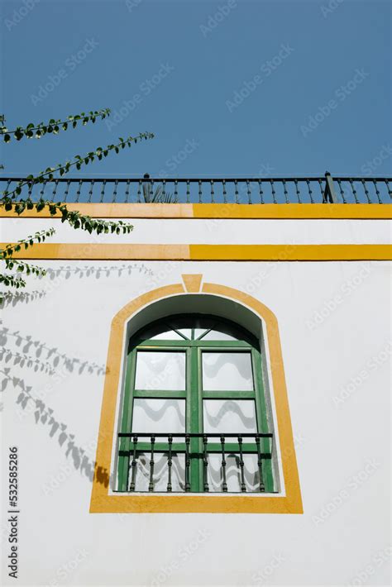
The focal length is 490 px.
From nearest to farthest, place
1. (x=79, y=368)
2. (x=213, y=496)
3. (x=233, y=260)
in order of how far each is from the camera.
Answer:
1. (x=213, y=496)
2. (x=79, y=368)
3. (x=233, y=260)

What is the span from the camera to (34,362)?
506 cm

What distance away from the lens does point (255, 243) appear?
6211 mm

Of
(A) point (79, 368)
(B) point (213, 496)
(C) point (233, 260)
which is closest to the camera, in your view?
(B) point (213, 496)

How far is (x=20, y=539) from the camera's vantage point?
3994 mm

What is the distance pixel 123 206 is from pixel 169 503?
3.88 metres

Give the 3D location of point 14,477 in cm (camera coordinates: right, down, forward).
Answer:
(-159, 161, 429)

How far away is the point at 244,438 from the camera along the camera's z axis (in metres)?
4.92

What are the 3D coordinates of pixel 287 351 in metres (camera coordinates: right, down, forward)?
(0.97, 0.62, 5.21)

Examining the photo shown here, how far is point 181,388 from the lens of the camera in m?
5.35

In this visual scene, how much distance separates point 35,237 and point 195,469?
3.02 metres

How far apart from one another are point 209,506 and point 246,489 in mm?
638

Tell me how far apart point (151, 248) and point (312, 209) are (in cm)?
223

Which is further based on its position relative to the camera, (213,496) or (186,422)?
(186,422)

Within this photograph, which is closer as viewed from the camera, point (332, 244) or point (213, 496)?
point (213, 496)

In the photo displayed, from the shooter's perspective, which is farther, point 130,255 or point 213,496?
point 130,255

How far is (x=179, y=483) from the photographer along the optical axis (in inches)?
184

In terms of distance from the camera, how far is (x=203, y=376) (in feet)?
17.9

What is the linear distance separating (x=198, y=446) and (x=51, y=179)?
286 cm

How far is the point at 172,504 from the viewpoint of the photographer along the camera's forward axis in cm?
418

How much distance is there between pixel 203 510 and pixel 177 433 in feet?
2.70

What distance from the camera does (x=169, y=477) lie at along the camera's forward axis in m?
4.46

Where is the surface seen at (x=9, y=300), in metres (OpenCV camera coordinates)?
(-2.10, 0.08, 5.54)
